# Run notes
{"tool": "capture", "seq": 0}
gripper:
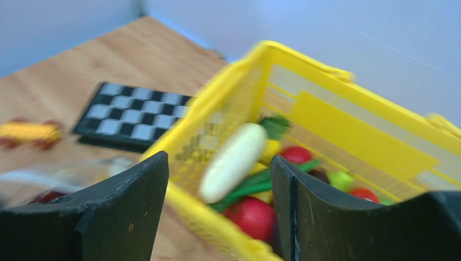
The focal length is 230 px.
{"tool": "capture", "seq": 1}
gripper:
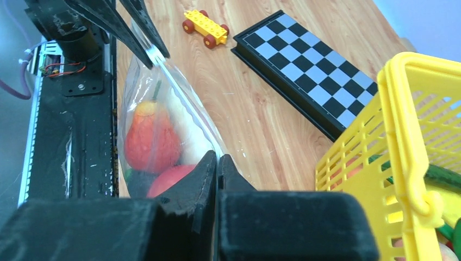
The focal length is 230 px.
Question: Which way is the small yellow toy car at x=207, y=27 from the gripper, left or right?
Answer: Left, no doubt.

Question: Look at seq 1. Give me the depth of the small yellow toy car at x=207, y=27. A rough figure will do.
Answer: About 51 centimeters.

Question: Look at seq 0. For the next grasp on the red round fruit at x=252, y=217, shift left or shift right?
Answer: The red round fruit at x=252, y=217? right.

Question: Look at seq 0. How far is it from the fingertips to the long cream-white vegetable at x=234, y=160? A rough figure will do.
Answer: The long cream-white vegetable at x=234, y=160 is 23 centimeters away.

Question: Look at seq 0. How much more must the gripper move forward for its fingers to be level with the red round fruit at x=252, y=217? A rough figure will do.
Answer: 4 centimeters along the approach axis.

